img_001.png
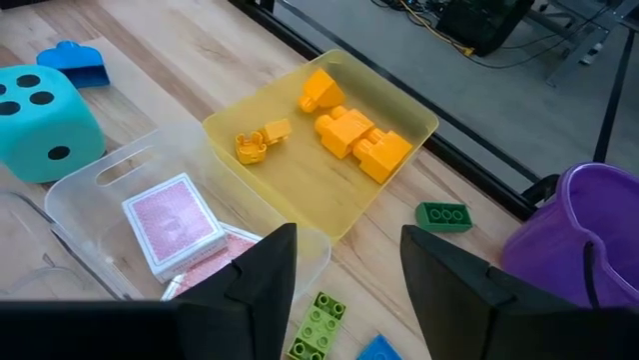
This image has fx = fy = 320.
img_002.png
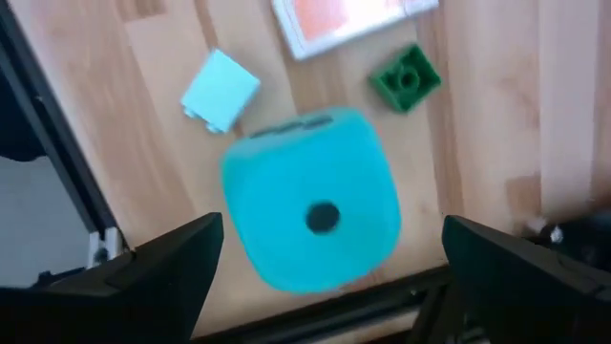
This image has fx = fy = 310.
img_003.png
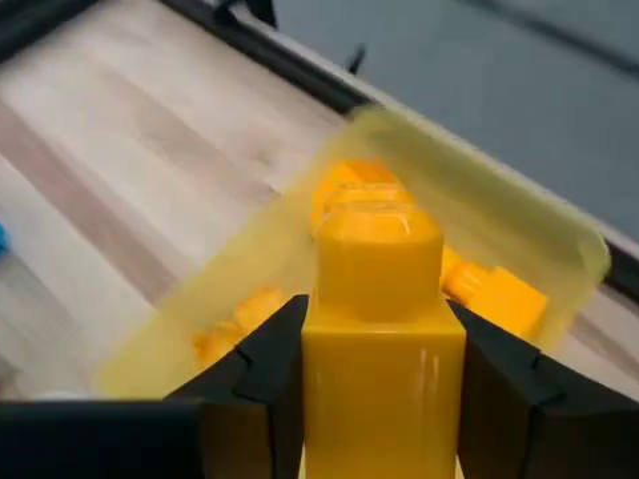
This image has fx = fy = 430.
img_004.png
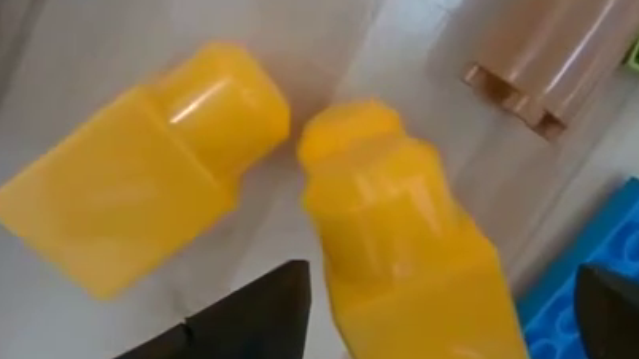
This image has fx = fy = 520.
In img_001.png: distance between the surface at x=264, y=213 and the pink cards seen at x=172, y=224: 95 millimeters
